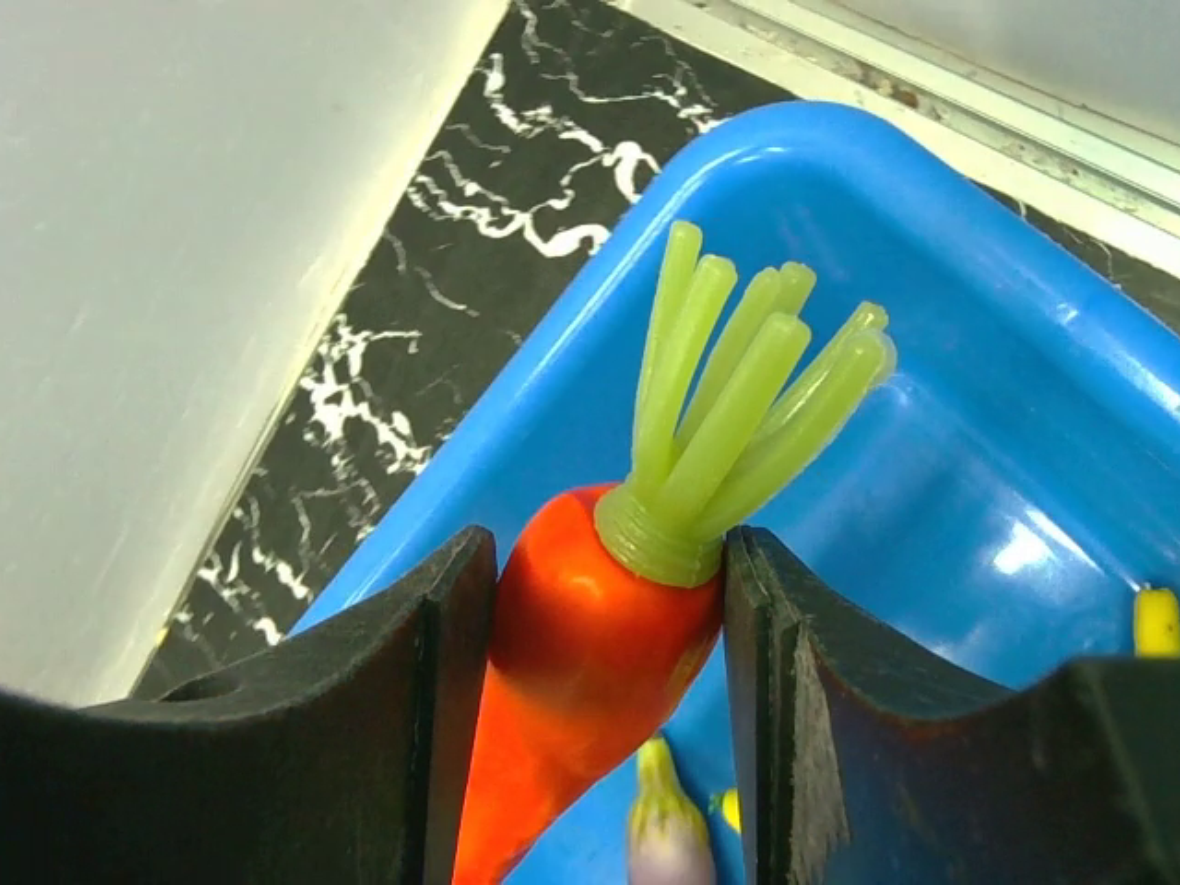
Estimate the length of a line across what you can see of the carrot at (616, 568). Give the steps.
True size: about 3.7 cm
Edge pixels: (528, 524), (719, 619)
Size in pixels = sqrt((719 - 528)^2 + (619 - 524)^2) = 213 px
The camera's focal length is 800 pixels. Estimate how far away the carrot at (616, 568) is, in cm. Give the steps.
Distance = focal length * true size / size in pixels = 800 * 3.7 / 213 = 13.9 cm
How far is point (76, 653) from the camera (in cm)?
48.1
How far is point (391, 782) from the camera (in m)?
0.083
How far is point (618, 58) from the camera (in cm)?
37.2
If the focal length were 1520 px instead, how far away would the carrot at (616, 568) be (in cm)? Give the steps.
Distance = focal length * true size / size in pixels = 1520 * 3.7 / 213 = 26.4 cm
